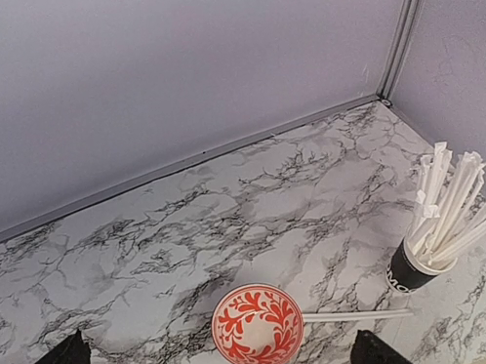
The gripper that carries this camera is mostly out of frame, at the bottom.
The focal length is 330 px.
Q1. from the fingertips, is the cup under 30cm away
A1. nope

